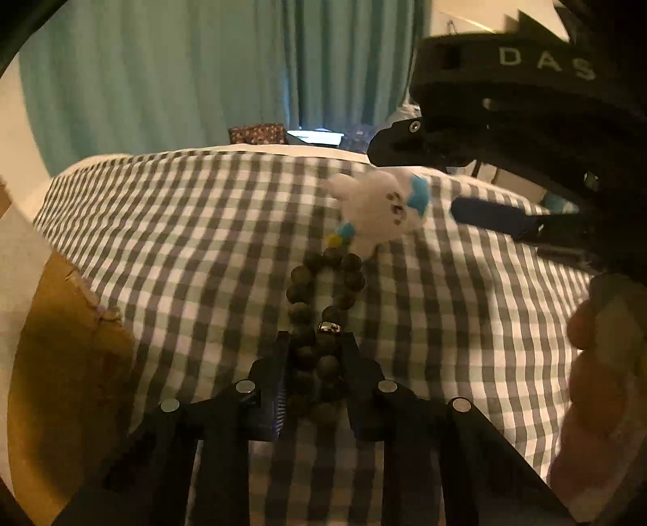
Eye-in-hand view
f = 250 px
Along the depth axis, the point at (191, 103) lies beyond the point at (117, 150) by 7.7 inches.
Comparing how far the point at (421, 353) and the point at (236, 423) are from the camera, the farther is the point at (421, 353).
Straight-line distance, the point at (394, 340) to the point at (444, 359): 1.3 inches.
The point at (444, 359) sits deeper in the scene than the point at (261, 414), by 2.2 inches.
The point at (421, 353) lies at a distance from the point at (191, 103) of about 39.6 inches.
